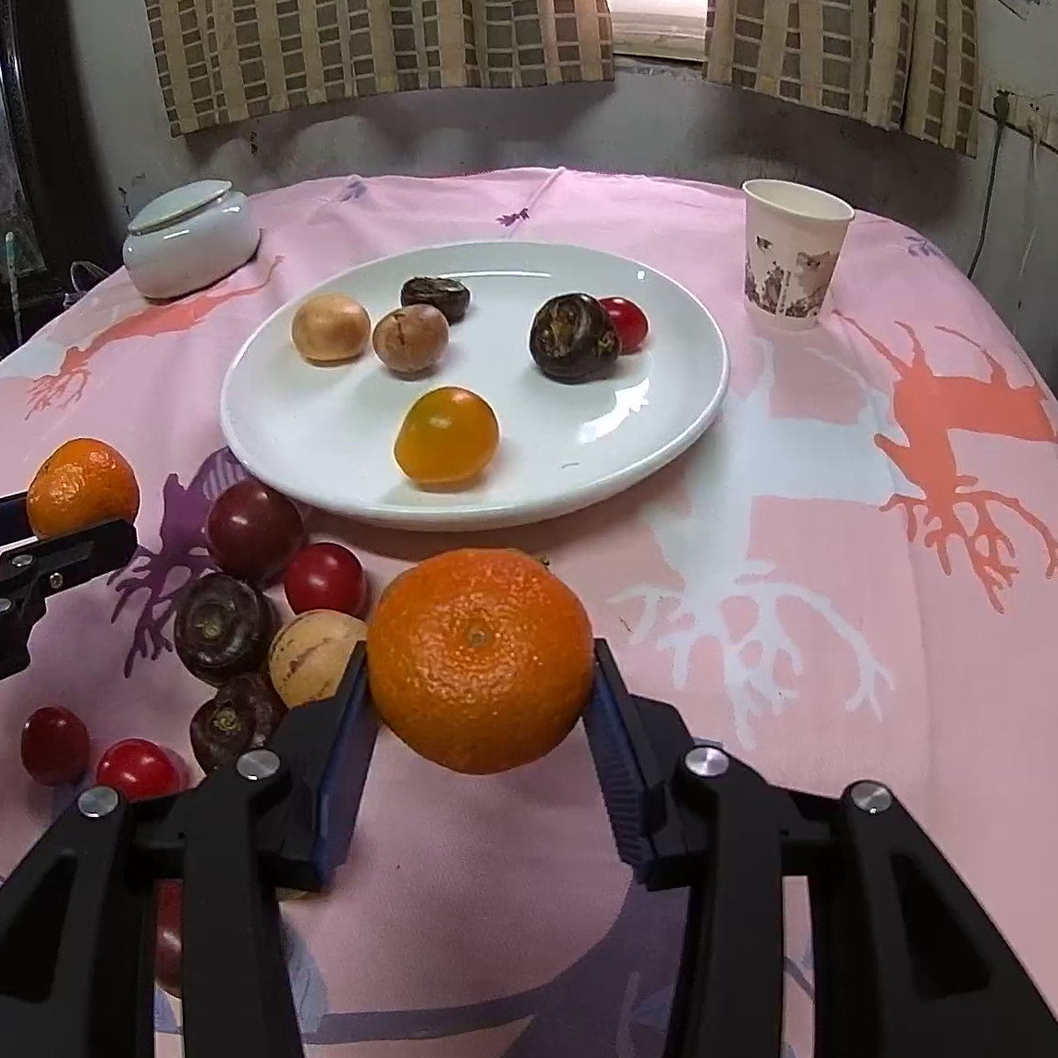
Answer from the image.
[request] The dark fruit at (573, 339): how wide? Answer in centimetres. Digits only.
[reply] 4.4
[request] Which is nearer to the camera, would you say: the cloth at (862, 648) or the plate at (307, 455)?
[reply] cloth
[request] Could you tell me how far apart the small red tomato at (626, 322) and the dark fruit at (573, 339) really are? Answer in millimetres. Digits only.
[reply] 40
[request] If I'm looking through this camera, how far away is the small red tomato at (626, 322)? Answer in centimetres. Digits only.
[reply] 28.5
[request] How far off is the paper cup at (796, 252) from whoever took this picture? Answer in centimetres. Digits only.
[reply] 26.9
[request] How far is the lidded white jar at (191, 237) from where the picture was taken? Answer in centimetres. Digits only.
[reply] 41.0
